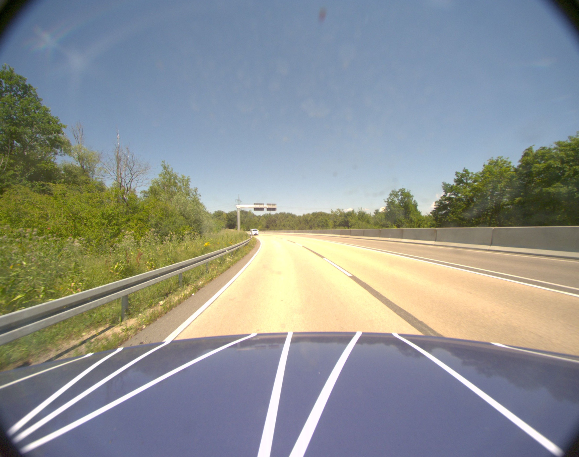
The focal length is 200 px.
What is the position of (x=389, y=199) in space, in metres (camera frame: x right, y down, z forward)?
(15.67, -5.00, 32.38)

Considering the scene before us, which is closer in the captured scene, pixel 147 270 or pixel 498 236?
pixel 147 270

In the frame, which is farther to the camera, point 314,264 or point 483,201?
point 483,201

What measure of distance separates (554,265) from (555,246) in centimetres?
149

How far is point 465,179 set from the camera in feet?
72.6

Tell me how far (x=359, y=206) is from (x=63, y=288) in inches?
1830

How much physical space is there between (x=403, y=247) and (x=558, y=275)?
854cm

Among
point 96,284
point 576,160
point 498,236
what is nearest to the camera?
point 96,284

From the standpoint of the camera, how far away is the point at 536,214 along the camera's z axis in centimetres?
1402

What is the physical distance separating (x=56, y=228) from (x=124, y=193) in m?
7.69

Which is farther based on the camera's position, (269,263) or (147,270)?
(269,263)

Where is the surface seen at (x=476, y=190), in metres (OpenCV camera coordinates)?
(18.33, -4.02, 20.04)

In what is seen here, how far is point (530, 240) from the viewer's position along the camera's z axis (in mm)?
8468

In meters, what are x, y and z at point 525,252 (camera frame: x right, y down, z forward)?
(9.87, 0.91, 8.55)

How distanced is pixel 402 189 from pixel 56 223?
124 feet

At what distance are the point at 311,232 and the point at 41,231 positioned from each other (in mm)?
39445

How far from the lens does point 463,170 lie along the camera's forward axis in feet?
74.9

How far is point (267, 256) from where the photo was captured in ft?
41.7

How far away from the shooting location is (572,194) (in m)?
11.9

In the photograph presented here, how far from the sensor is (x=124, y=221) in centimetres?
1551

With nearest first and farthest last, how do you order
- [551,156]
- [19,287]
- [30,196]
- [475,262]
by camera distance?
1. [19,287]
2. [475,262]
3. [30,196]
4. [551,156]

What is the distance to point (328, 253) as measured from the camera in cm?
1287

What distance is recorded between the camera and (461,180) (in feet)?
75.3
